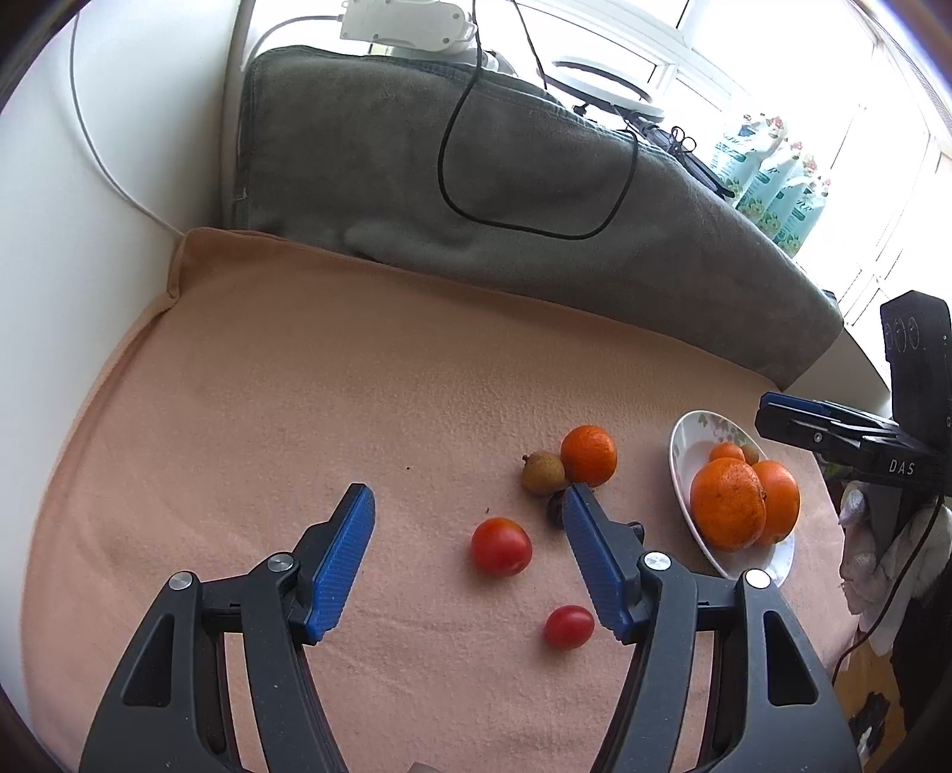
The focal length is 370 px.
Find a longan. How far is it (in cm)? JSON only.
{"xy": [543, 473], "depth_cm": 20.9}
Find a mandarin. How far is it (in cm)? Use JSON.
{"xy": [589, 455], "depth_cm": 21.5}
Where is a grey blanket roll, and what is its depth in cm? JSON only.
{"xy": [506, 197], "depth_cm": 26.5}
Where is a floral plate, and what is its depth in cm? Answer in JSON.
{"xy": [684, 440], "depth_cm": 26.8}
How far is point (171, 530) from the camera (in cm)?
13.3
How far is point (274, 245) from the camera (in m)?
0.27
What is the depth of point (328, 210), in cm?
28.1
